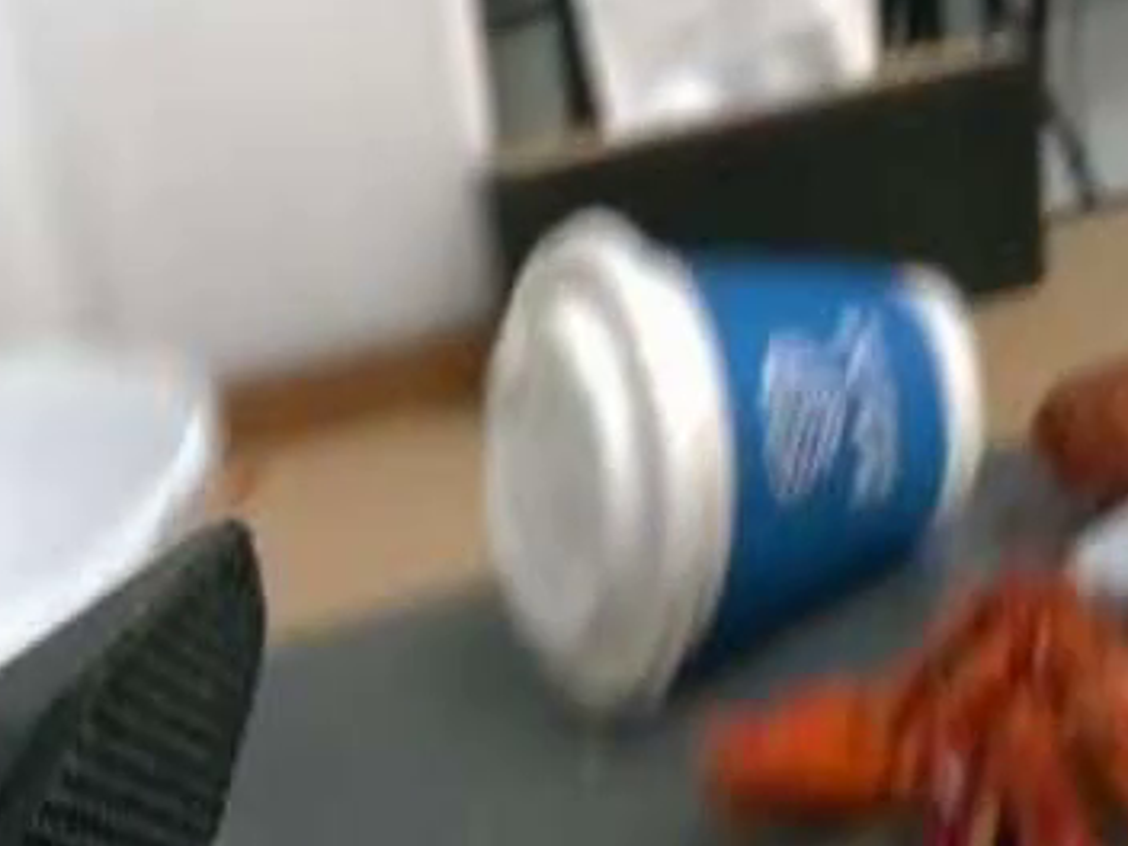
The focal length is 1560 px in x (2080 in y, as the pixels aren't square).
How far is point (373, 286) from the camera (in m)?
0.66
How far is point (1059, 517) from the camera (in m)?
0.44
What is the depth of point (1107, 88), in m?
2.80
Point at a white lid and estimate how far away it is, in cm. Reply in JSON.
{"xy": [604, 424], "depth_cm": 35.9}
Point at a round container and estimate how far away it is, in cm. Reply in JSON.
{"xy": [732, 434], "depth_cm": 36.9}
